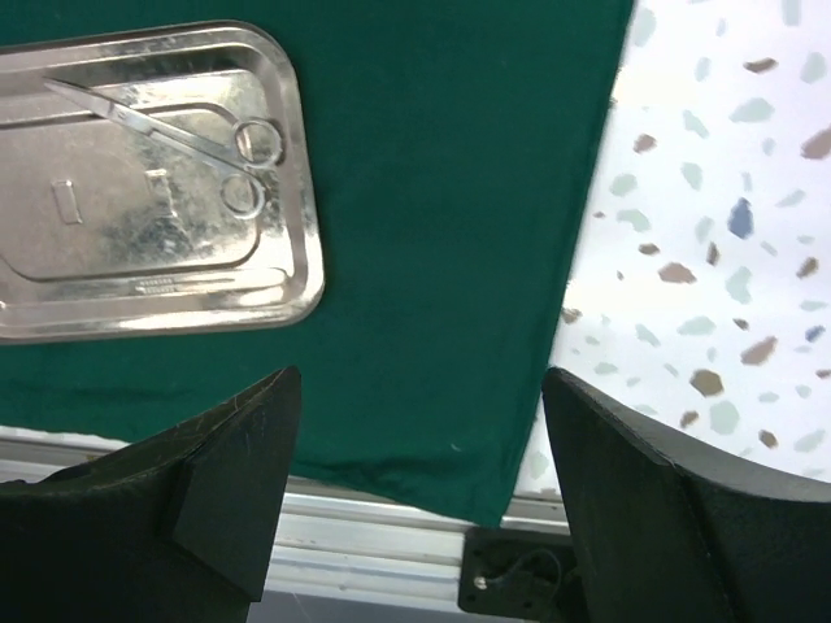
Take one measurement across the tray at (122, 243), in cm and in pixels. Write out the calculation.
True size ≈ 16.8 cm
Edge pixels: (144, 32), (163, 332)
Size in pixels = sqrt((163 - 144)^2 + (332 - 32)^2) = 301 px
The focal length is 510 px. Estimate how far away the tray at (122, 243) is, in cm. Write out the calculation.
Depth = focal length * true size / size in pixels = 510 * 16.8 / 301 = 28.5 cm
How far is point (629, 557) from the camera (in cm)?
8.8
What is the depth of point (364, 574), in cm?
37.4
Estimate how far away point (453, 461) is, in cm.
33.2
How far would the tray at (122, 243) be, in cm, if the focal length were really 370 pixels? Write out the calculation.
Depth = focal length * true size / size in pixels = 370 * 16.8 / 301 = 20.7 cm
